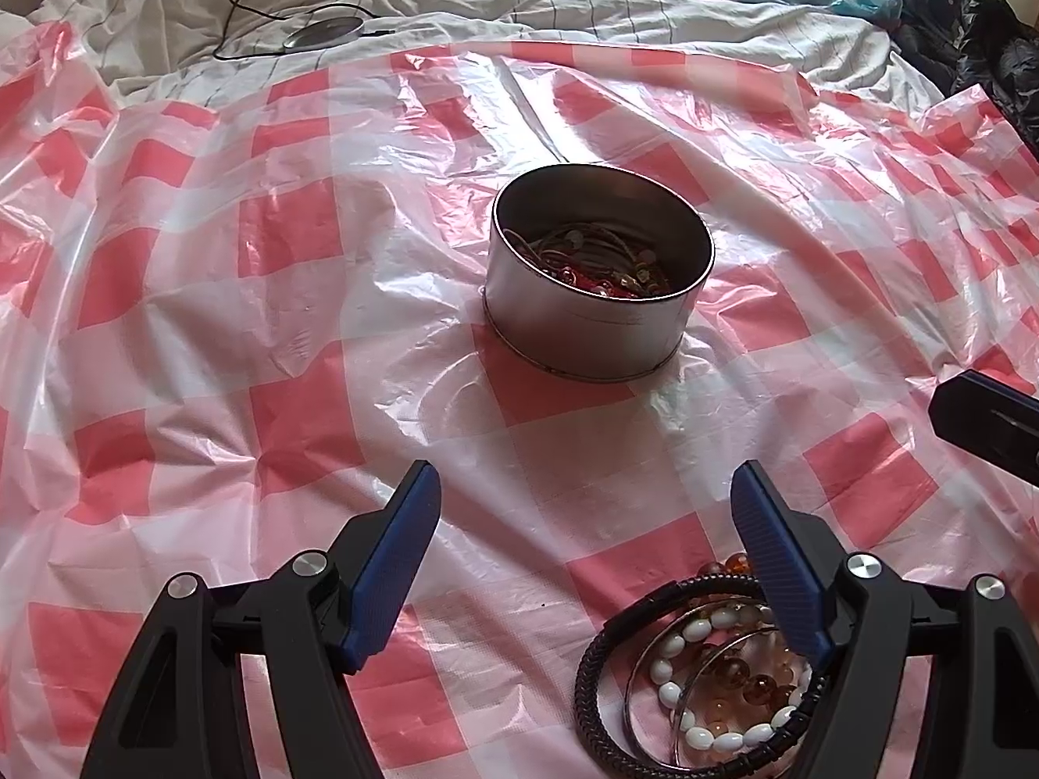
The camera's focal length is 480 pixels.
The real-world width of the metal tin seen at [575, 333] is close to 8.6 centimeters.
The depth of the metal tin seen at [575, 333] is 18.6 centimeters.
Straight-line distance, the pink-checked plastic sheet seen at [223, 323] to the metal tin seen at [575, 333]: 16.1 centimeters.
